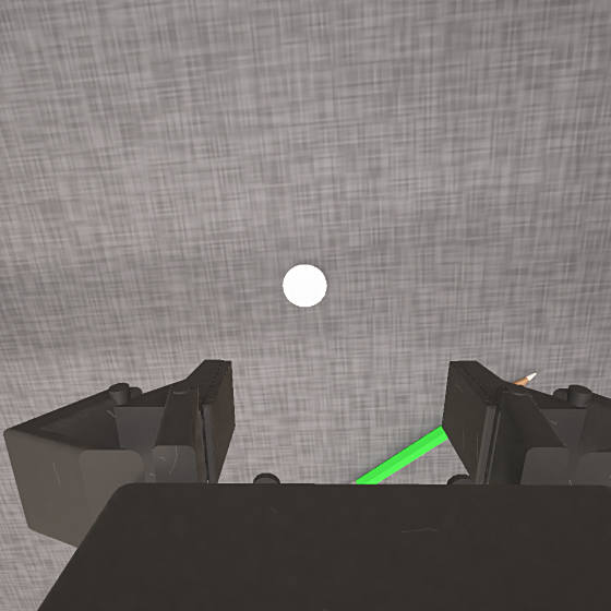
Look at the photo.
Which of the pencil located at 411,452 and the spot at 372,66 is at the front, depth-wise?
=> the spot at 372,66
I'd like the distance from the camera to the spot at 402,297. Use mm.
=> 212 mm
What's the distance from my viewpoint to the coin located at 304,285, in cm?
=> 20.9 cm
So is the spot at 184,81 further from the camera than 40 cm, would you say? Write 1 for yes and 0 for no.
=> 0
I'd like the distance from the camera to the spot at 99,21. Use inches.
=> 7.0 in
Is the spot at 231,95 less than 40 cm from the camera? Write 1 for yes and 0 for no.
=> 1
